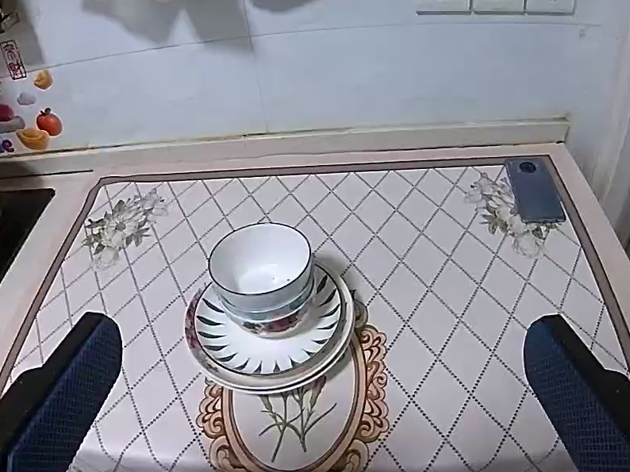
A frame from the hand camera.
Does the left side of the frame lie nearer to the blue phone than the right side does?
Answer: no
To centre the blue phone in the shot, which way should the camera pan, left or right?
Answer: right
